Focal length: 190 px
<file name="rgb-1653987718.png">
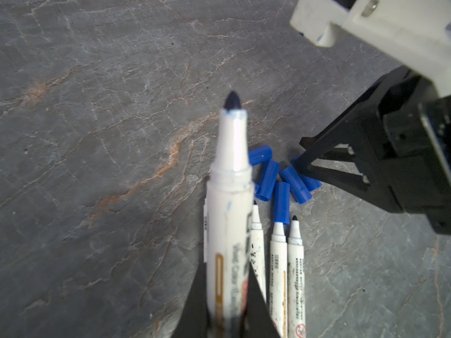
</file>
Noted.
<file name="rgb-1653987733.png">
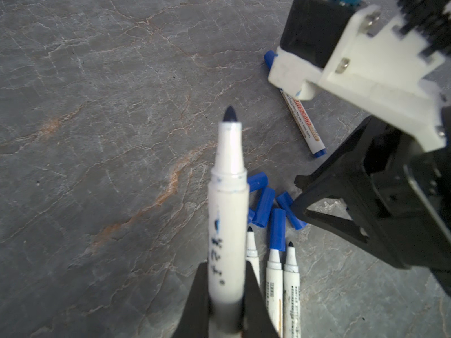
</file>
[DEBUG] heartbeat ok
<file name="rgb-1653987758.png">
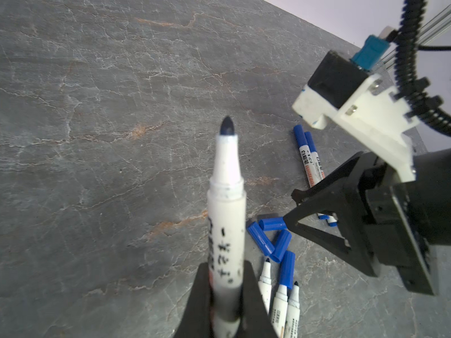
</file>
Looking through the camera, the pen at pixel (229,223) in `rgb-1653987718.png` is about 5.2 centimeters away.
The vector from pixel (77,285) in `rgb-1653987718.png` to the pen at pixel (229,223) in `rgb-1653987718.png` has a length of 13.5 centimeters.
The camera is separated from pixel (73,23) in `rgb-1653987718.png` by 16.6 centimeters.
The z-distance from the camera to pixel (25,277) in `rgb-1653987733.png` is 12.9 centimeters.
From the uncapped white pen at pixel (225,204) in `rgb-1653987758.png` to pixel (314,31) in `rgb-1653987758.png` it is 57.6 centimeters.
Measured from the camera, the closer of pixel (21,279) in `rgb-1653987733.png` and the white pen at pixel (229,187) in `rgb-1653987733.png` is the white pen at pixel (229,187) in `rgb-1653987733.png`.
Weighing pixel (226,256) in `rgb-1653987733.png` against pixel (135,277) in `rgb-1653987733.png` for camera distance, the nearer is pixel (226,256) in `rgb-1653987733.png`.
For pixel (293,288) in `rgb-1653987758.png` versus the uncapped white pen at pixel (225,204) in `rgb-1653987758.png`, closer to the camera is the uncapped white pen at pixel (225,204) in `rgb-1653987758.png`.
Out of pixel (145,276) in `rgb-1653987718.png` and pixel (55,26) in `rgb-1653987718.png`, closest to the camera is pixel (145,276) in `rgb-1653987718.png`.
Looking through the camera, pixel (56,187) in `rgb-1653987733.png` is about 14.8 centimeters away.
